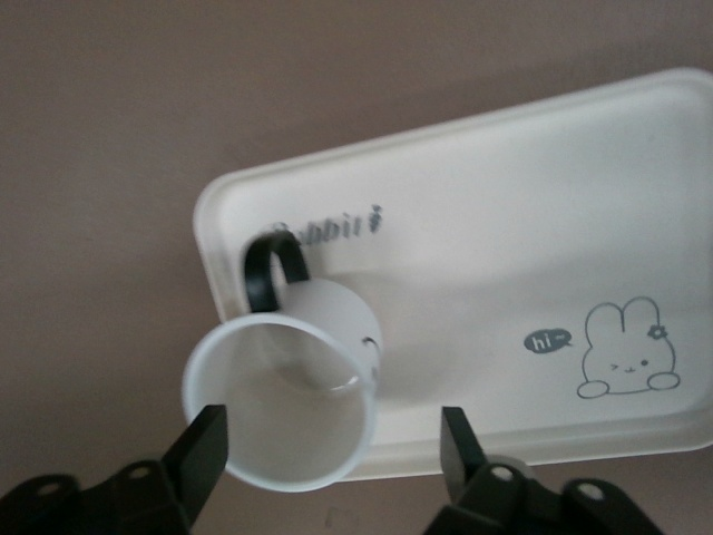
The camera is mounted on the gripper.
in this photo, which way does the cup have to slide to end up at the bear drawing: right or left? right
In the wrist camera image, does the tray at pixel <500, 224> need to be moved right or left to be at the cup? left
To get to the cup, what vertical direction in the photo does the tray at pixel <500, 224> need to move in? down
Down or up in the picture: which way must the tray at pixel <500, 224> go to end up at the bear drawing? down
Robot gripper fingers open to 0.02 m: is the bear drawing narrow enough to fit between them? no
